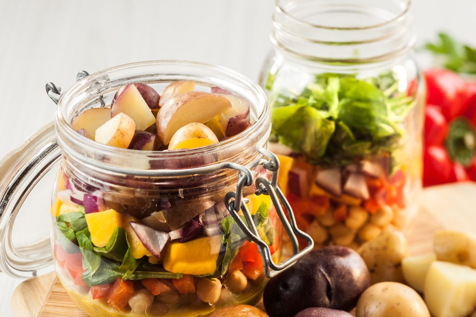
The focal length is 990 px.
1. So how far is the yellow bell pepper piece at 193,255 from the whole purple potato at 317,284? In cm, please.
~8.0 cm
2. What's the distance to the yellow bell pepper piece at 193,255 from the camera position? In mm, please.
459 mm or so.
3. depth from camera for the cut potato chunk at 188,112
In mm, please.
Looks like 472 mm.
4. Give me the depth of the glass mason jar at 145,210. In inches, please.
18.0 in, roughly.
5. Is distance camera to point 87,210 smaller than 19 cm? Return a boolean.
false
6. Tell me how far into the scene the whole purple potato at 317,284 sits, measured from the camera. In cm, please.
Maybe 50.8 cm.
